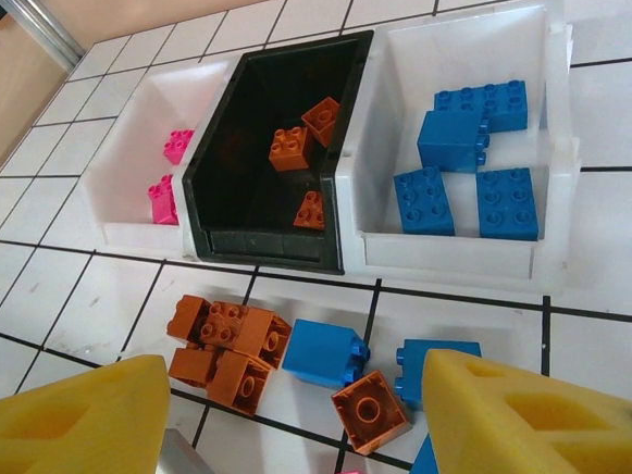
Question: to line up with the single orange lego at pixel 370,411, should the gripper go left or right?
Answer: right

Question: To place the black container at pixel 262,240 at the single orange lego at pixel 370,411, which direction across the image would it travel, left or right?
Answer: right

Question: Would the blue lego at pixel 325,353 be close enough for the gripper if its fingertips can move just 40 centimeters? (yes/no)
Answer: yes

